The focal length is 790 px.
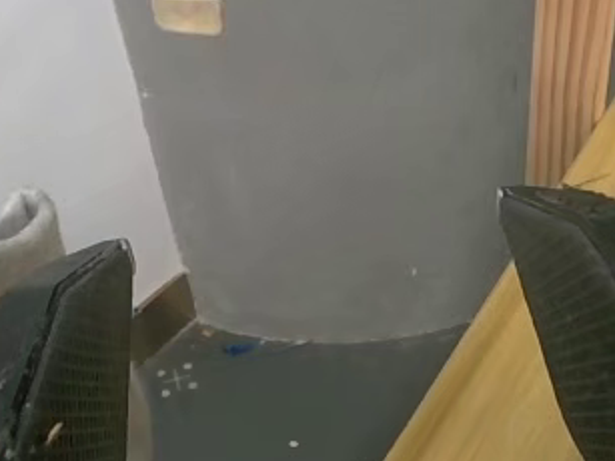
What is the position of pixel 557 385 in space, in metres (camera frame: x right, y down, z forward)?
(0.029, 0.018, 0.093)

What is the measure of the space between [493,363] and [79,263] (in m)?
0.296

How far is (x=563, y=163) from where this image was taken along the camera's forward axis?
52.1 cm

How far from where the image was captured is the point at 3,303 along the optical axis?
0.083m

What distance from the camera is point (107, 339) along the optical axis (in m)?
0.090

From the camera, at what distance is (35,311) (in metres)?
0.079

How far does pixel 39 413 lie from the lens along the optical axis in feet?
0.222

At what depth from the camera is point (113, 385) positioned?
0.292 feet

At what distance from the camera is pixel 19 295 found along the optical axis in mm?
84

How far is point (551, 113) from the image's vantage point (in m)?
0.501

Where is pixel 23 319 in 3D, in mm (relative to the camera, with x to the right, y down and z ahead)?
(-29, 9, 79)

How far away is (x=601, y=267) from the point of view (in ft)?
0.255

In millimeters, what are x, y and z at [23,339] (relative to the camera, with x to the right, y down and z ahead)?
(-27, 11, 75)
